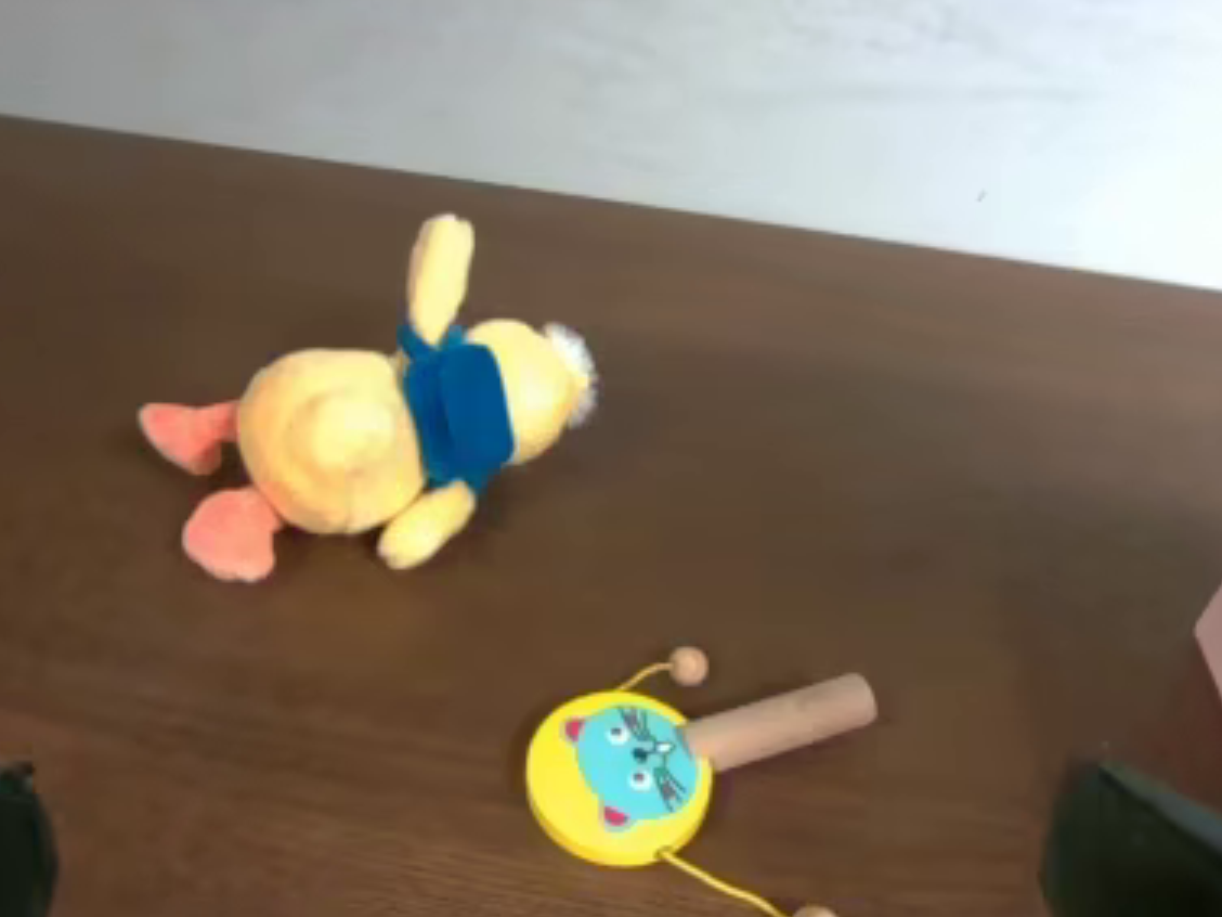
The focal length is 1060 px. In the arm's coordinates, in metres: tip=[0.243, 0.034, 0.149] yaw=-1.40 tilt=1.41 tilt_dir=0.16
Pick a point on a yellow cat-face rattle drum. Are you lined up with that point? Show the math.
Yellow cat-face rattle drum: pixel (622, 762)
Spot straight below the gripper: below the picture
Gap right in the picture: about 0.033 m
Gap up in the picture: about 0.122 m
Picture right, in the arm's axes = (cos(yaw), sin(yaw)) = (cos(-1.40), sin(-1.40)) = (0.170, -0.985)
Picture up, in the arm's axes = (-sin(yaw), cos(yaw)) = (0.985, 0.170)
Move = gap right * picture right + gap up * picture up = 0.033 * (0.170, -0.985) + 0.122 * (0.985, 0.170) = (0.126, -0.012) m
Target = tip + move = (0.243, 0.034) + (0.126, -0.012) = (0.369, 0.022) m
Length of the move = sqrt(0.126^2 + (-0.012)^2) = 0.127 m
Lined up (within 0.02 m)? 0.127 >= 0.02, so no
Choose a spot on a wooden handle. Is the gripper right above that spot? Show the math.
Wooden handle: pixel (781, 723)
Spot straight below the gripper: below the picture
Gap right in the picture: about 0.079 m
Gap up in the picture: about 0.139 m
Picture right, in the arm's axes = (cos(yaw), sin(yaw)) = (cos(-1.40), sin(-1.40)) = (0.170, -0.985)
Picture up, in the arm's axes = (-sin(yaw), cos(yaw)) = (0.985, 0.170)
Move = gap right * picture right + gap up * picture up = 0.079 * (0.170, -0.985) + 0.139 * (0.985, 0.170) = (0.150, -0.054) m
Target = tip + move = (0.243, 0.034) + (0.150, -0.054) = (0.393, -0.020) m
Length of the move = sqrt(0.150^2 + (-0.054)^2) = 0.159 m
Lined up (within 0.02 m)? 0.159 >= 0.02, so no
